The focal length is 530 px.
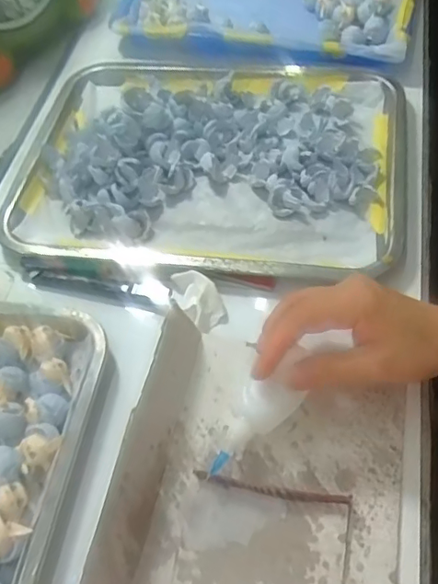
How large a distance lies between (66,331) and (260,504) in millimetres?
198

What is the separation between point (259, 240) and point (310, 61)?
9.36 inches

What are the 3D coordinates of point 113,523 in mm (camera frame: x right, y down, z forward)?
(-61, 134, 307)

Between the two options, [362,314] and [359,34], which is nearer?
[362,314]

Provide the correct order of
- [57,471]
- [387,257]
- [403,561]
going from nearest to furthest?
[403,561], [57,471], [387,257]

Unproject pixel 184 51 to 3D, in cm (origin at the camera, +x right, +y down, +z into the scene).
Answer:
(-3.9, -27.6, 63.0)

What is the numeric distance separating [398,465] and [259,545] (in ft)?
0.344

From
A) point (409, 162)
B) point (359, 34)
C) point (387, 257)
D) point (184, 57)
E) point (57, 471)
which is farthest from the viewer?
point (184, 57)

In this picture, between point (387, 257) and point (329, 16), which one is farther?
point (329, 16)

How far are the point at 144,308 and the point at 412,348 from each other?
0.213 m

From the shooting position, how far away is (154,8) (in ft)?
2.112

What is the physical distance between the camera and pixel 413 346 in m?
0.318

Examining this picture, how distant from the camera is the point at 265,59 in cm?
59.4

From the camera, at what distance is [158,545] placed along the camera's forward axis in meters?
0.330

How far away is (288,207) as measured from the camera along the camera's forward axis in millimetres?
467

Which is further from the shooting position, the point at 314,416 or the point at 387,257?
the point at 387,257

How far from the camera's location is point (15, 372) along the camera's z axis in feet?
1.302

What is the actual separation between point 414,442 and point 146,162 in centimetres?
33.2

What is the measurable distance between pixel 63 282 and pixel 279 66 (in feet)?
1.096

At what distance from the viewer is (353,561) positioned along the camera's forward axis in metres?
0.314

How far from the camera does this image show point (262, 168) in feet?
1.607

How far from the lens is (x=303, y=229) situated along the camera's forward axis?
0.462 metres

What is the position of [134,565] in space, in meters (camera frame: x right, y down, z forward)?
(-0.051, 0.167, 0.322)
